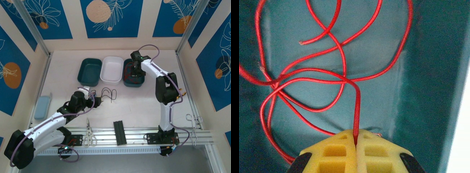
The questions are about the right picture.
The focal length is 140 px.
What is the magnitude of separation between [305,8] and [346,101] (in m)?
0.095

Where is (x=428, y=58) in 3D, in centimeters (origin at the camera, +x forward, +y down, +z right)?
(10.7, -2.1, 5.7)

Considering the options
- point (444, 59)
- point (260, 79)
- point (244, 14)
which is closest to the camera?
point (444, 59)

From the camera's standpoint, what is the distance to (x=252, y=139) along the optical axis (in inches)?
5.21

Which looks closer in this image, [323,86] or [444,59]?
[444,59]

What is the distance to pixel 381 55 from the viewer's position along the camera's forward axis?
13.7 cm

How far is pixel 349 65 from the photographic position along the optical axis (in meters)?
0.139

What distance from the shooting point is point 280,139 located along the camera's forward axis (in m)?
0.151

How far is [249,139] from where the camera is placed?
5.07 inches

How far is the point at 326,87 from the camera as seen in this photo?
0.142 metres

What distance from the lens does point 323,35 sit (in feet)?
0.430

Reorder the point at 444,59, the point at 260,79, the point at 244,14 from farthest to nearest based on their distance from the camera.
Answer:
the point at 260,79, the point at 244,14, the point at 444,59

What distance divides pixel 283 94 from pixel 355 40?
0.088m

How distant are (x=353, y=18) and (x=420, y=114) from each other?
0.336 ft

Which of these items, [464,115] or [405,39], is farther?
[464,115]

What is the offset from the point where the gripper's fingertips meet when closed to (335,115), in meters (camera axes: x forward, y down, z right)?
(0.053, -0.003, -0.021)

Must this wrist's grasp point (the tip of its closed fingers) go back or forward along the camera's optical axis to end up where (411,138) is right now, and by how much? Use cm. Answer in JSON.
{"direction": "forward", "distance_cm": 2.9}

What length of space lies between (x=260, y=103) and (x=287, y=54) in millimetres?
55

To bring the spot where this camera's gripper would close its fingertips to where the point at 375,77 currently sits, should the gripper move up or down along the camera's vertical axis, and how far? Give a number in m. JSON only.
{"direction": "up", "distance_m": 0.042}

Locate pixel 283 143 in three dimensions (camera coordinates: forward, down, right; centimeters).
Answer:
(15.1, 6.2, -7.6)

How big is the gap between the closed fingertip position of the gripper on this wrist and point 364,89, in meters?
0.058

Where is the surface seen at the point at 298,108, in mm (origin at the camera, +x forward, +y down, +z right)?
(146, 23, -57)

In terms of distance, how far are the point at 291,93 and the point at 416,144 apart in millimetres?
124

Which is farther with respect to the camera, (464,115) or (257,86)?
(464,115)

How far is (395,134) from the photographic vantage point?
0.481ft

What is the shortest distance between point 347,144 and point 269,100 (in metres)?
0.107

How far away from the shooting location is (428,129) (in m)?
0.103
